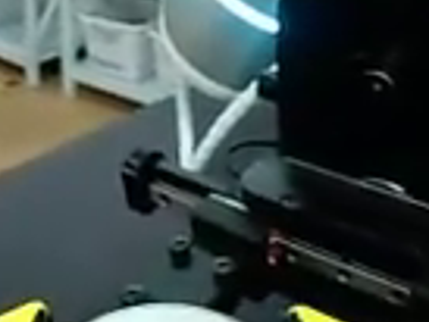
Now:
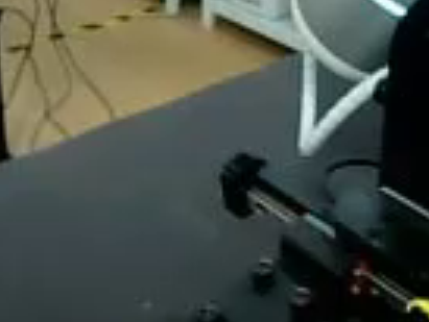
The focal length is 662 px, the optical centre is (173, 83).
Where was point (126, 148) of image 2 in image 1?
[8, 200]
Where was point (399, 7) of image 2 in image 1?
[270, 11]
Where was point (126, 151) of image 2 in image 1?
[8, 203]
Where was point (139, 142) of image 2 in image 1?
[20, 194]
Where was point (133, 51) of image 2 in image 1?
out of view
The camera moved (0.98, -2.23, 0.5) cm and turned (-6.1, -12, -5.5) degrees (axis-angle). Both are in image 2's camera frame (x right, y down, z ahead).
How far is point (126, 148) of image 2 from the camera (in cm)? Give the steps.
Same point in image 1: (8, 200)
Lens distortion: too large to triangulate
Estimated depth ≈ 53.0 cm
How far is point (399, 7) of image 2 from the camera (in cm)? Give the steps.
Same point in image 1: (270, 11)
Lens distortion: too large to triangulate
Estimated depth ≈ 30.6 cm
